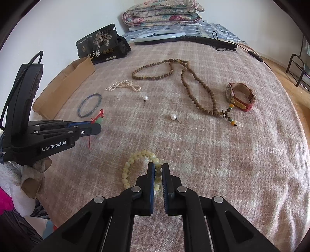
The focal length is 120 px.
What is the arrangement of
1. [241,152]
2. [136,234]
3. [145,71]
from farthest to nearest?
[145,71] > [241,152] > [136,234]

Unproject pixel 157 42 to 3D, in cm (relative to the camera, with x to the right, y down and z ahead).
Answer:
(0.7, -37.2, 37.3)

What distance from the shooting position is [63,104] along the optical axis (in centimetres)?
28.1

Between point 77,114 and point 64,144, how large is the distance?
0.572 ft

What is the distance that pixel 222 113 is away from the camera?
0.157 m

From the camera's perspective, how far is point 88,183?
14.7 cm

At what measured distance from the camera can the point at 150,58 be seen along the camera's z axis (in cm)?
30.1

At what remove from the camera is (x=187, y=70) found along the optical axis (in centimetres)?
23.0

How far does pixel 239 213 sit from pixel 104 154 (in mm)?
176

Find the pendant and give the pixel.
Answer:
(100, 121)

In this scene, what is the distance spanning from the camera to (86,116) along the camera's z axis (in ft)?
0.726

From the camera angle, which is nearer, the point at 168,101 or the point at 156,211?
the point at 156,211

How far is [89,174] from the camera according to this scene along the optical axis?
15.4 cm

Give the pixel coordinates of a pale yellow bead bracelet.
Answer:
[133,158]

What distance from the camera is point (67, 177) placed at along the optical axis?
15.8cm

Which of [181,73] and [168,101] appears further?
[181,73]

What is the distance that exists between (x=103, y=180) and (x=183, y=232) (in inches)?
4.83

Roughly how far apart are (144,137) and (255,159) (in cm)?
16.1

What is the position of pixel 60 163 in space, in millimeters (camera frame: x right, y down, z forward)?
(-190, 58, 176)
